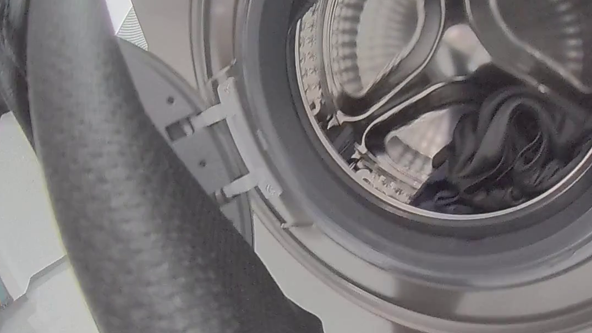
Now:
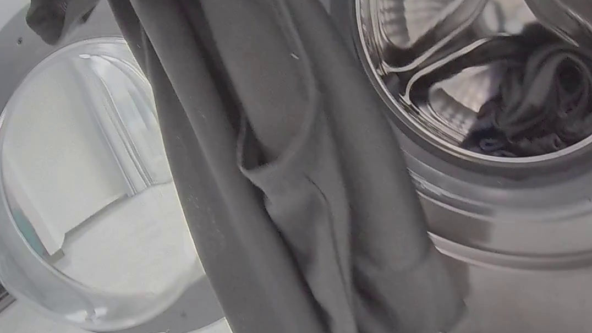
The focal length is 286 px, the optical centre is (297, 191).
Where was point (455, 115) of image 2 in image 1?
[414, 161]
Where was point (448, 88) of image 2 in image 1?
[404, 135]
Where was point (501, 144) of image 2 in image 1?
[456, 198]
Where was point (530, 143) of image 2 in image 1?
[487, 197]
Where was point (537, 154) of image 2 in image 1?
[494, 210]
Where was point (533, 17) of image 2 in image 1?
[488, 57]
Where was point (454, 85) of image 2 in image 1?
[411, 131]
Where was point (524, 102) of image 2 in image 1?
[477, 153]
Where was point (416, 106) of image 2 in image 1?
[372, 155]
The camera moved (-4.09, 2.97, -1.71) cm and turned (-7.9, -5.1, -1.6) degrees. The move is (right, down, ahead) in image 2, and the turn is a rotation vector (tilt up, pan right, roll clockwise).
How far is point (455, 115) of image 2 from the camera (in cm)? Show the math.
Match in image 1: (414, 161)
Lens distortion: too large to triangulate
Depth by eye ≈ 48.8 cm
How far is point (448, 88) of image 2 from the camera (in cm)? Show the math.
Match in image 1: (404, 135)
Lens distortion: too large to triangulate
Depth by eye ≈ 47.3 cm
